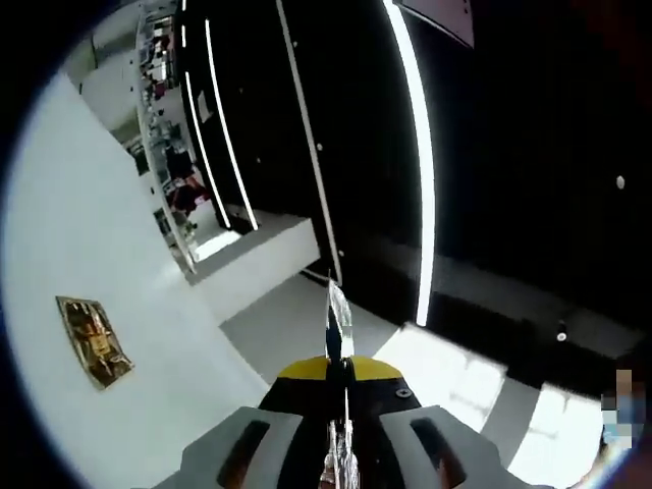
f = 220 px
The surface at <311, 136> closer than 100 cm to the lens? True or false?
false

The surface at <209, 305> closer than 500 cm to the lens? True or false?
true

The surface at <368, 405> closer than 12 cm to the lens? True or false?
true

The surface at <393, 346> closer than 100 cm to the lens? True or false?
false

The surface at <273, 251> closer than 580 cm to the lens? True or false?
true

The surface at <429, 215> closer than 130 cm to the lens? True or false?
false

